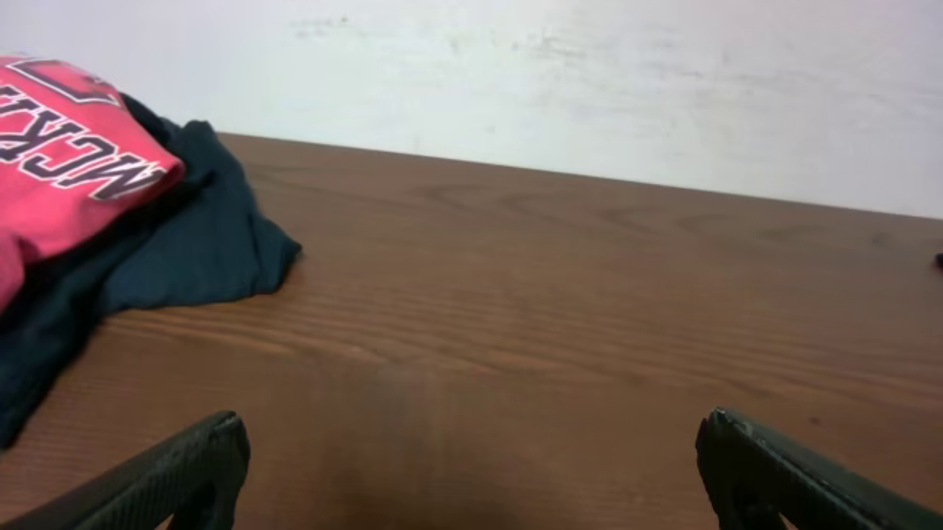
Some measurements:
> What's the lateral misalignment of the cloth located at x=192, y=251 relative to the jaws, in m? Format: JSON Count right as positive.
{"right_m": -0.200}
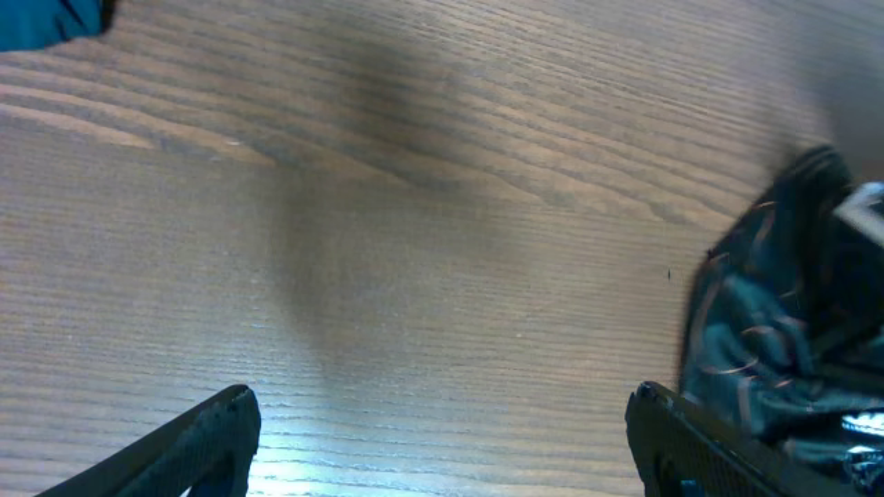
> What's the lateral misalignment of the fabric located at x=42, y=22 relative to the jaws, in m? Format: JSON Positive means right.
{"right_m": -0.196}
